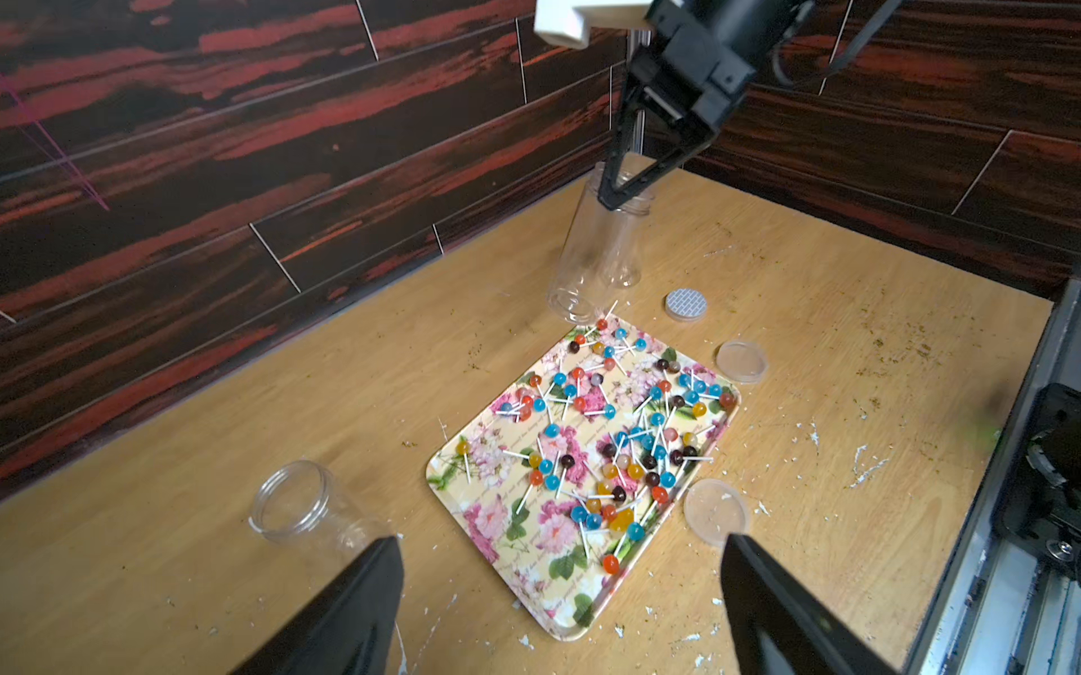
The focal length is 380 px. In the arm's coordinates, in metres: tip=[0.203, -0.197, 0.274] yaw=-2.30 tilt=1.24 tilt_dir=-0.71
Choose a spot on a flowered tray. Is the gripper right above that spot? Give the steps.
Flowered tray: pixel (531, 544)
Spot straight below the gripper: (582, 674)
Error right in the picture ~ -0.040 m
Error up in the picture ~ 0.086 m
Picture right, in the arm's axes = (cos(yaw), sin(yaw)) = (cos(-2.30), sin(-2.30)) = (-0.666, -0.746)
Picture up, in the arm's axes = (-sin(yaw), cos(yaw)) = (0.746, -0.666)
Move = error right * picture right + error up * picture up = -0.040 * (-0.666, -0.746) + 0.086 * (0.746, -0.666) = (0.091, -0.027) m
Target = tip + move = (0.203, -0.197) + (0.091, -0.027) = (0.294, -0.224) m
Length of the move = sqrt(0.091**2 + (-0.027)**2) = 0.095 m
Lined up (within 0.02 m)? 0.095 >= 0.02, so no
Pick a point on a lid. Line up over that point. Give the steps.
Lid: pixel (741, 359)
Spot straight below the gripper: (582, 674)
Error right in the picture ~ 0.209 m
Error up in the picture ~ 0.274 m
Picture right, in the arm's axes = (cos(yaw), sin(yaw)) = (cos(-2.30), sin(-2.30)) = (-0.666, -0.746)
Picture up, in the arm's axes = (-sin(yaw), cos(yaw)) = (0.746, -0.666)
Move = error right * picture right + error up * picture up = 0.209 * (-0.666, -0.746) + 0.274 * (0.746, -0.666) = (0.065, -0.338) m
Target = tip + move = (0.203, -0.197) + (0.065, -0.338) = (0.268, -0.535) m
Length of the move = sqrt(0.065**2 + (-0.338)**2) = 0.344 m
Lined up already (within 0.02 m)? 0.344 >= 0.02, so no
